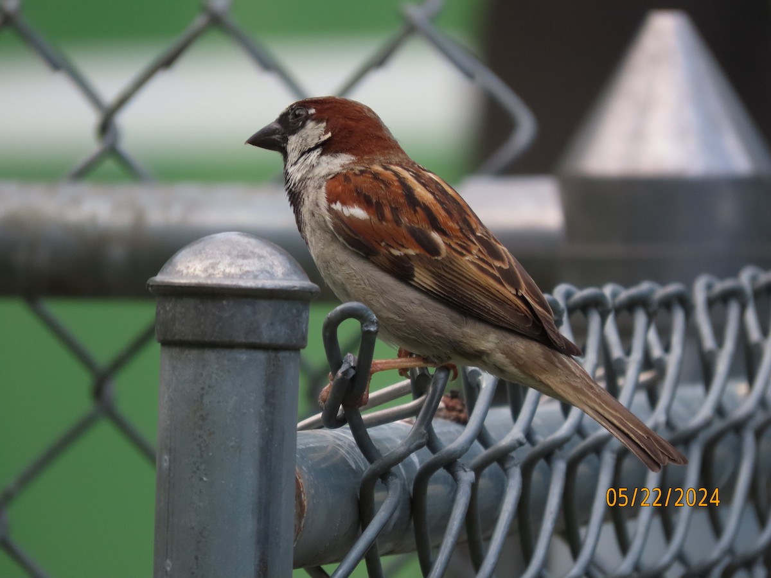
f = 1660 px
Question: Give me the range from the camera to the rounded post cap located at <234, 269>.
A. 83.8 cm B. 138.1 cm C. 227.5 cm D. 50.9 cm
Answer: D

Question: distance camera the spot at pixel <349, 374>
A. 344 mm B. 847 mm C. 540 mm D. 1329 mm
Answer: C

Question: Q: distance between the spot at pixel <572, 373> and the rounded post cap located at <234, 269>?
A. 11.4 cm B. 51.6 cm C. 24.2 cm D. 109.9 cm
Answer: C

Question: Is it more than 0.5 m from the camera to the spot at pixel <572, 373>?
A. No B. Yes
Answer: B

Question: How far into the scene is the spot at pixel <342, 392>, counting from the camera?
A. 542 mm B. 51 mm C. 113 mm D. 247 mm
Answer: A

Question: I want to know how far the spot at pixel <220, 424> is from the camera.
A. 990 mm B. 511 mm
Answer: B

